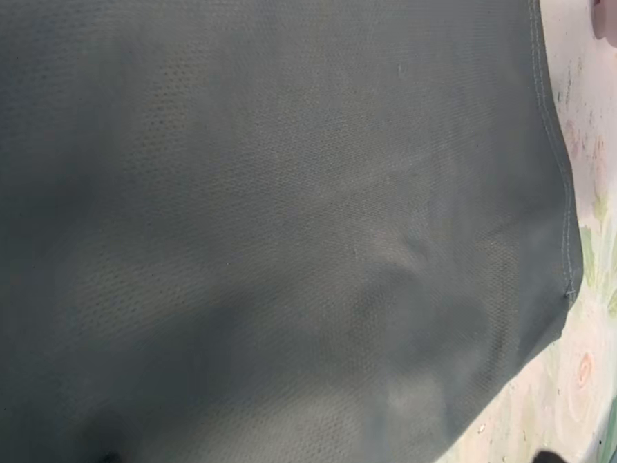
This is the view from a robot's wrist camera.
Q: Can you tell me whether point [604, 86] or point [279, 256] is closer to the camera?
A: Point [279, 256]
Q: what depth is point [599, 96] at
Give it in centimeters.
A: 32.2 centimetres
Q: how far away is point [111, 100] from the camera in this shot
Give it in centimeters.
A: 9.1 centimetres
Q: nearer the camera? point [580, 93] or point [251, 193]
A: Point [251, 193]
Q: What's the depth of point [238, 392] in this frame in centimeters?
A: 11.9 centimetres
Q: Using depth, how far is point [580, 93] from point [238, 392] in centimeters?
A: 28.8 centimetres
